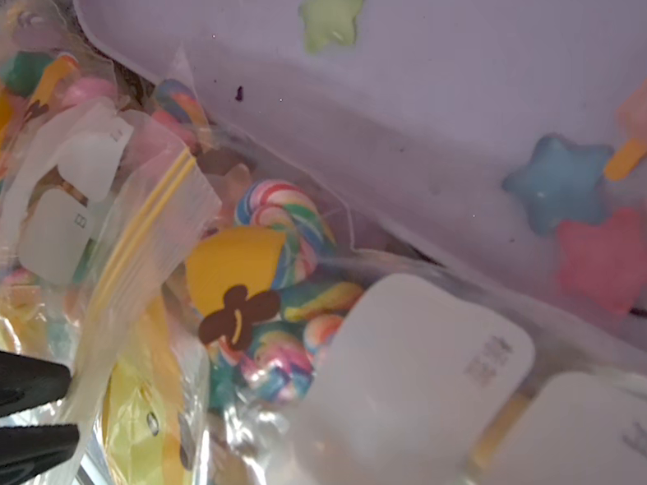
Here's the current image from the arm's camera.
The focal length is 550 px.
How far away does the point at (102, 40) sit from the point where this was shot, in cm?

21.3 cm

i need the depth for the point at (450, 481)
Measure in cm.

10.2 cm

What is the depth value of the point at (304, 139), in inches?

6.9 in

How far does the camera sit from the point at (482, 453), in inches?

4.0 in

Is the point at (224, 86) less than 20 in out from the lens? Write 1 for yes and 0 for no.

1

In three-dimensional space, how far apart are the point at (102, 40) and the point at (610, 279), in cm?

19.0 cm

